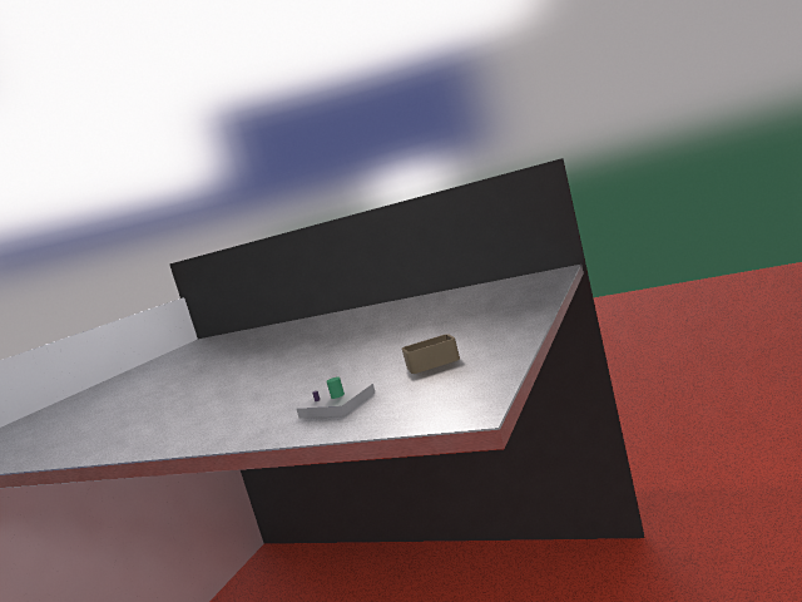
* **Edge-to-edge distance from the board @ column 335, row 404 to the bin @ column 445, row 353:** 3.5 inches
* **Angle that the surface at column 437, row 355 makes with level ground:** 90°
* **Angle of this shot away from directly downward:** 81°
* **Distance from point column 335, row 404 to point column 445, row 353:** 9.4 inches
